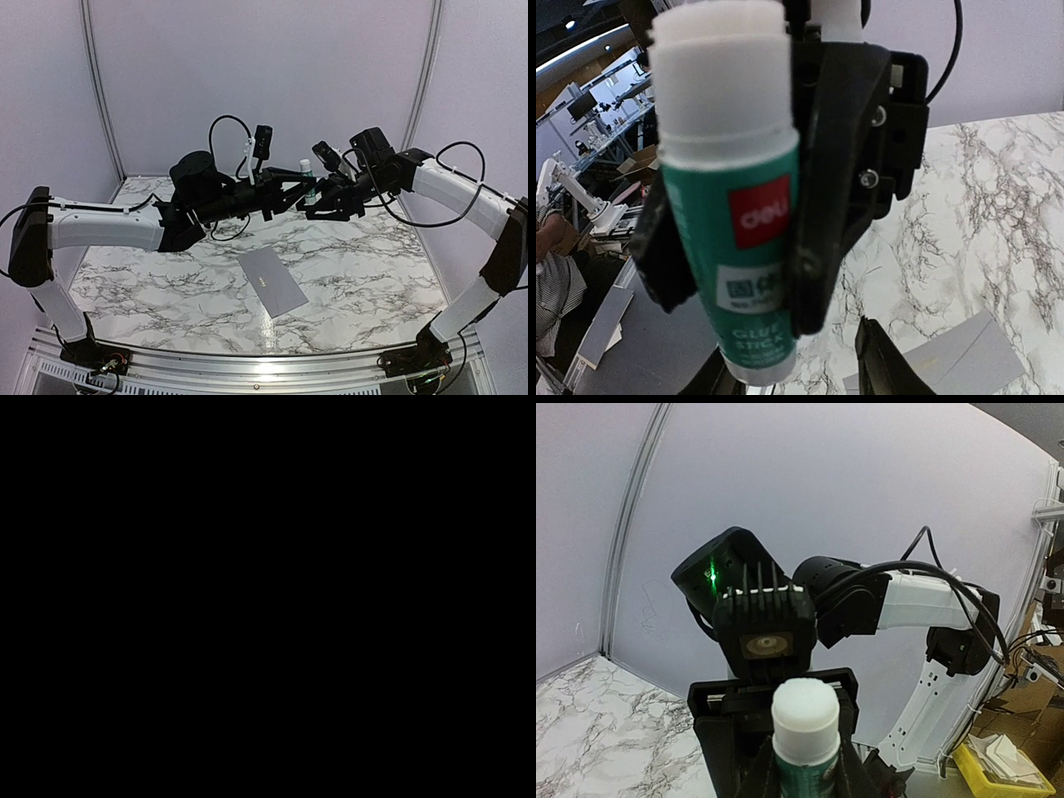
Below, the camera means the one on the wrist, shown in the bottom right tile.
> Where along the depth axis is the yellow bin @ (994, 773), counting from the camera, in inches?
Seen from the camera, the yellow bin @ (994, 773) lies at a depth of 20.2 inches.
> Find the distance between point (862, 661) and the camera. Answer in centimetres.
In this image, the depth of point (862, 661) is roughly 62.4 centimetres.
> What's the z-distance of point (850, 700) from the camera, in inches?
Point (850, 700) appears at a camera distance of 6.3 inches.
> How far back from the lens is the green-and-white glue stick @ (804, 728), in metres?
The depth of the green-and-white glue stick @ (804, 728) is 0.061 metres.
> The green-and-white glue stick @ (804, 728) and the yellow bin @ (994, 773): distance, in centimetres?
The 3D distance between the green-and-white glue stick @ (804, 728) and the yellow bin @ (994, 773) comes to 77.5 centimetres.
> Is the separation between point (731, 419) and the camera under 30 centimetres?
No
